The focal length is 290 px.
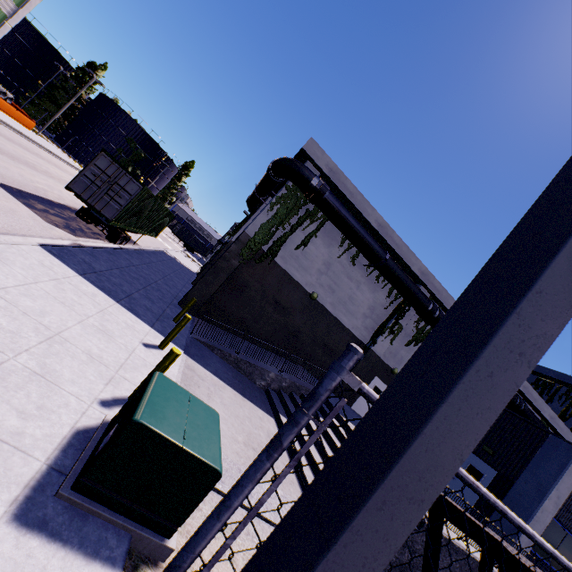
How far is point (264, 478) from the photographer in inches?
253

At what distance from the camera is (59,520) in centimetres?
284

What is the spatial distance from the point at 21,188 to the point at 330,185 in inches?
560

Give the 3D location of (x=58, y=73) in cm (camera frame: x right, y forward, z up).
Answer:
(-3768, 4738, 3516)

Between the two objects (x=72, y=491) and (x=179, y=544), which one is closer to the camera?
(x=72, y=491)

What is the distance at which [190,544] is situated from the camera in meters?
0.90

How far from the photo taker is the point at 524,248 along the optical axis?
815 mm

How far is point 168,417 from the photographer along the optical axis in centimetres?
360

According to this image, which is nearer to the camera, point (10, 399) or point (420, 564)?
point (10, 399)

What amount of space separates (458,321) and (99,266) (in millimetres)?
11897

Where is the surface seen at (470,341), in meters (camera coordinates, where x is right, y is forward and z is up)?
(0.48, 0.74, -0.14)

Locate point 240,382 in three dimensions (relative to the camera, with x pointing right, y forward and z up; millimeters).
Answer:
(-1745, 11055, -3748)

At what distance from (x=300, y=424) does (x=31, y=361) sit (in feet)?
17.0

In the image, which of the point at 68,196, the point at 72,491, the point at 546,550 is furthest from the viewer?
the point at 68,196

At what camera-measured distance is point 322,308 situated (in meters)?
16.6

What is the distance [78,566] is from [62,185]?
2411 centimetres

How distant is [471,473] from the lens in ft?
42.1

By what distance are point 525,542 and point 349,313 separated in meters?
11.3

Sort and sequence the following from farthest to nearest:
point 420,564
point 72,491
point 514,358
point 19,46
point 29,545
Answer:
point 19,46 → point 420,564 → point 72,491 → point 29,545 → point 514,358

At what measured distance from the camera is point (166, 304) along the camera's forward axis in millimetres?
12633

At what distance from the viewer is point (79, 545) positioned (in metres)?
2.79

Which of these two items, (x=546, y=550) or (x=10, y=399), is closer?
(x=546, y=550)

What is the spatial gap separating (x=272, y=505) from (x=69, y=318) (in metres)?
5.70
